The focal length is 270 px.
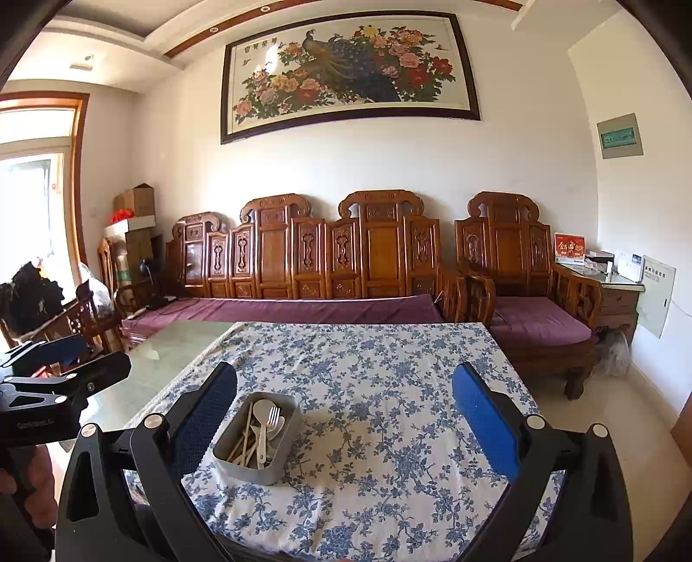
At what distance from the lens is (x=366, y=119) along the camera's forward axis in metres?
1.462

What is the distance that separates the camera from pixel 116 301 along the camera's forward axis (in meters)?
1.415

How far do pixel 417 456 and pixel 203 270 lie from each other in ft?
6.383

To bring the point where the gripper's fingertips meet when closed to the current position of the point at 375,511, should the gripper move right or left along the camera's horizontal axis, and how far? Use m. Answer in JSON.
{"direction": "right", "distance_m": 0.048}

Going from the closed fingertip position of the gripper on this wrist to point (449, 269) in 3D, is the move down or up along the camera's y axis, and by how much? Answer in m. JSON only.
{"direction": "up", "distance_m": 0.158}

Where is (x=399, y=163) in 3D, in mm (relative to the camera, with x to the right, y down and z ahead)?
(350, -811, 1516)

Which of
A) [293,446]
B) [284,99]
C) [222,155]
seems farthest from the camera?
[222,155]

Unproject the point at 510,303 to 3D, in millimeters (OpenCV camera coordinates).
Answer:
(943, 67, 1306)

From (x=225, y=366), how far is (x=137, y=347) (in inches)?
44.54

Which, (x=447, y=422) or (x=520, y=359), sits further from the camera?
(x=520, y=359)

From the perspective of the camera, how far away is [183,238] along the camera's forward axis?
1.864m

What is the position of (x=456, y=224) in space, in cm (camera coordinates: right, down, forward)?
(69.5, -42.0, 151.3)

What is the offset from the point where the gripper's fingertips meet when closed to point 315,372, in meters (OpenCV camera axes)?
(-0.081, 0.189, 0.593)

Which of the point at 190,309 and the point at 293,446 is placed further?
the point at 190,309

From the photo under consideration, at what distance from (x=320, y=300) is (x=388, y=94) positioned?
1421mm

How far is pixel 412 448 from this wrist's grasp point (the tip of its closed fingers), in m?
0.431

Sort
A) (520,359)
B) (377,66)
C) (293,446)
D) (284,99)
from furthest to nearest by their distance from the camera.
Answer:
1. (284,99)
2. (377,66)
3. (520,359)
4. (293,446)

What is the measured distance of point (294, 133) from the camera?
1559 millimetres

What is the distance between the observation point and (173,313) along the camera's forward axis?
1528 millimetres

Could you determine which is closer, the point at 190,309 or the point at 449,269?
the point at 449,269

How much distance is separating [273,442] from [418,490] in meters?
0.299

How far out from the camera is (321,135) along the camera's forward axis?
1540 millimetres

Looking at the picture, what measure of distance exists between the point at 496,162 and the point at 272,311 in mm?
1711

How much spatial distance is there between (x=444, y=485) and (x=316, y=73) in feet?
7.025

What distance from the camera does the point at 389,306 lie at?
145.5 centimetres

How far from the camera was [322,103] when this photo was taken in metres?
1.451

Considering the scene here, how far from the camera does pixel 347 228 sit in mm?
1634
